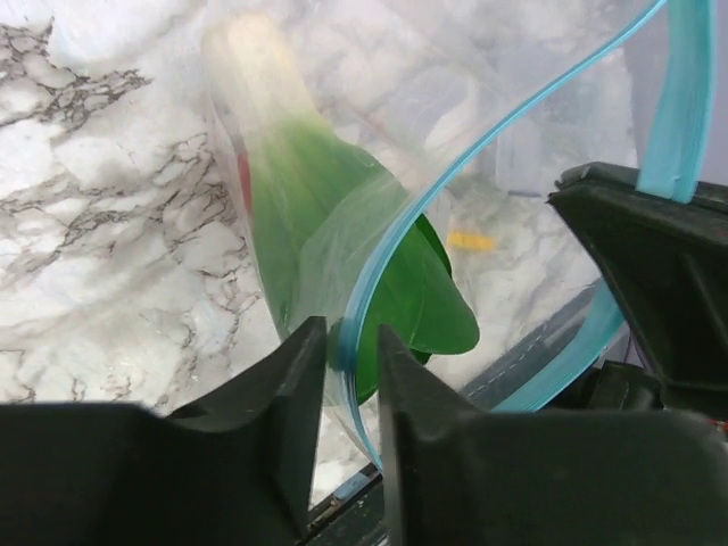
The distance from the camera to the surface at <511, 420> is 33 mm.
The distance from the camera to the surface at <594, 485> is 30 mm.
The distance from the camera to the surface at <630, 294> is 140 mm.
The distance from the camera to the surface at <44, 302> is 281 mm.
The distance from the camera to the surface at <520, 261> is 512 mm.
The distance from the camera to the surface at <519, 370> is 540 mm.
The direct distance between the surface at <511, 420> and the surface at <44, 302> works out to 329 mm.
